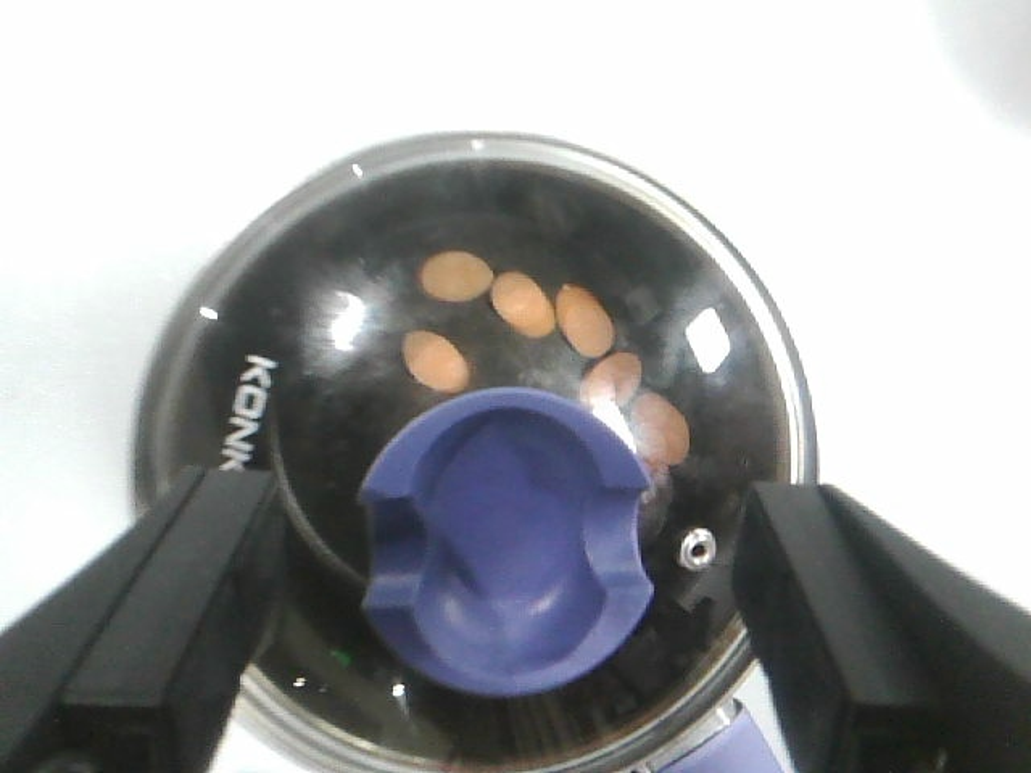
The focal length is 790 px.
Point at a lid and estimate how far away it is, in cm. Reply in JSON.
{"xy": [442, 269], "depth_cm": 26.8}
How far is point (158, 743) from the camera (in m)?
0.068
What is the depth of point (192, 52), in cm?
26.8
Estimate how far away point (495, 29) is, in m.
0.278
